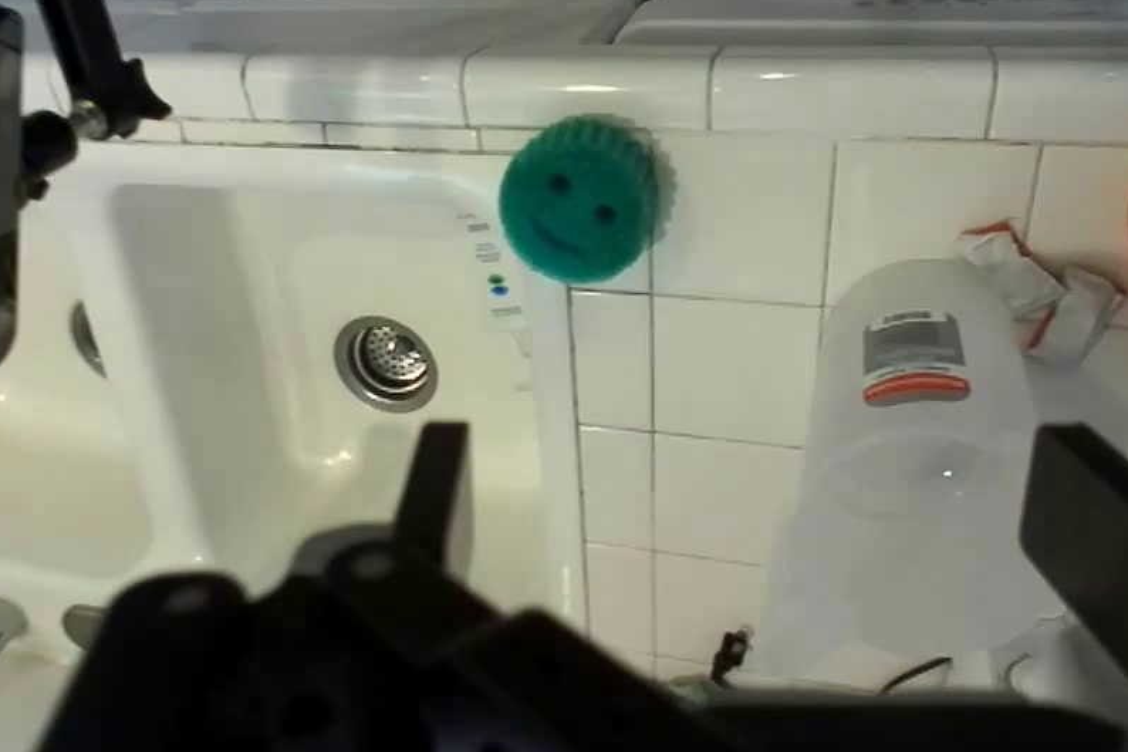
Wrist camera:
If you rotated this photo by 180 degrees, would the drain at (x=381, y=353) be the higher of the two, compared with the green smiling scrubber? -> Yes
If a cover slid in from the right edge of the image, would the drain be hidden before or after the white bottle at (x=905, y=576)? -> After
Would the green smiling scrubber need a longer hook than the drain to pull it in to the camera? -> No
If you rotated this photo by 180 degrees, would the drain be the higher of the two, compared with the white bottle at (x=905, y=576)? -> No
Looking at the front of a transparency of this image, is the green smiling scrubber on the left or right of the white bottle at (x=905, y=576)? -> Left
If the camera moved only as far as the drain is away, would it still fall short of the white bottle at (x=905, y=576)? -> No
